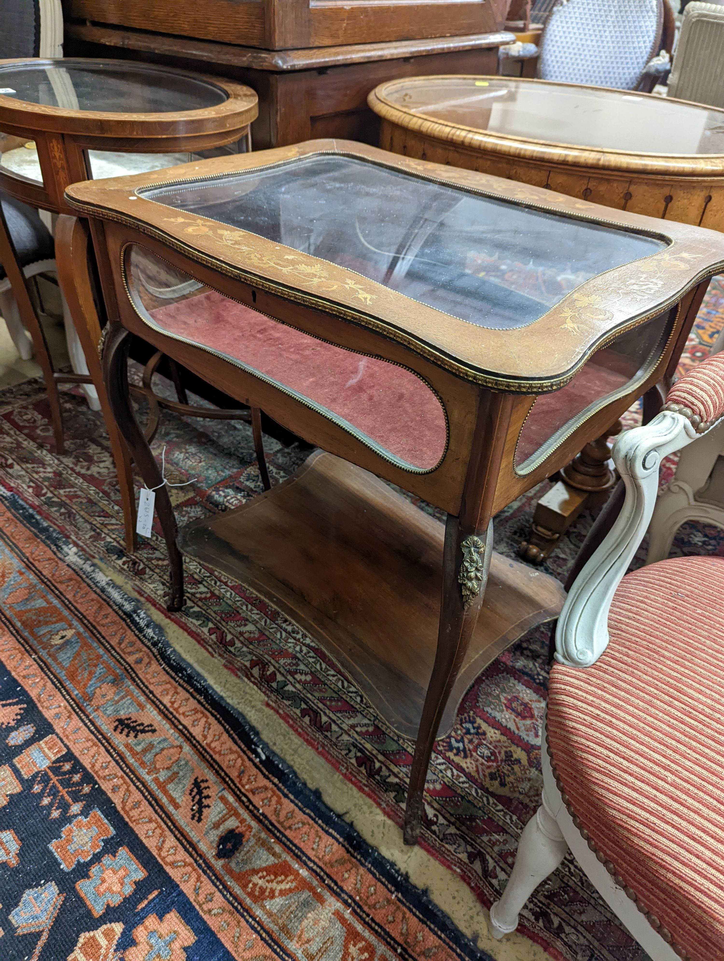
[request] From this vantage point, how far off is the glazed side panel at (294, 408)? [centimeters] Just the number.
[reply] 99.3
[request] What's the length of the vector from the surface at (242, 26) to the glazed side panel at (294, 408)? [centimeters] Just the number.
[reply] 81.7
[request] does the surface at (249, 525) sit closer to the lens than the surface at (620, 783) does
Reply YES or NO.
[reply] NO
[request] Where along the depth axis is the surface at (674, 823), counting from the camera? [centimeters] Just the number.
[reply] 77.4
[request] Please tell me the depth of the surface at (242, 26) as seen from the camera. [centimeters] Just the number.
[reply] 141.0
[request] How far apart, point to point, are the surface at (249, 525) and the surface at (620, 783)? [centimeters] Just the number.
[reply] 83.2
